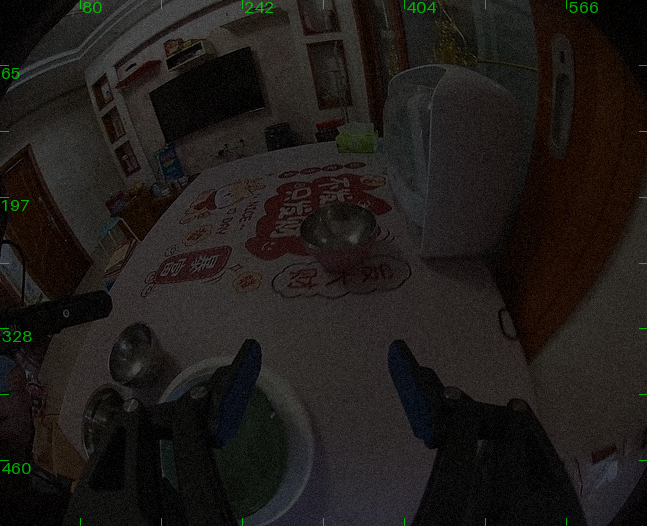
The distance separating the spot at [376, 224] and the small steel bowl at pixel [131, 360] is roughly 44.7 cm.
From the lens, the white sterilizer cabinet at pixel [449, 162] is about 24.3 cm away.
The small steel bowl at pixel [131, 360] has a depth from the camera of 29.1 cm.
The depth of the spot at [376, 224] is 36.1 cm.
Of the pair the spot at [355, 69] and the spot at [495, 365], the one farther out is the spot at [355, 69].
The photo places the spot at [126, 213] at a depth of 189.9 cm.
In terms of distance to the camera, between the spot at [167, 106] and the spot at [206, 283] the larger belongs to the spot at [167, 106].
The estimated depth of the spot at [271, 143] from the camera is 179.9 cm.
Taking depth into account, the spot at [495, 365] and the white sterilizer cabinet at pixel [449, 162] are 25.7 cm apart.
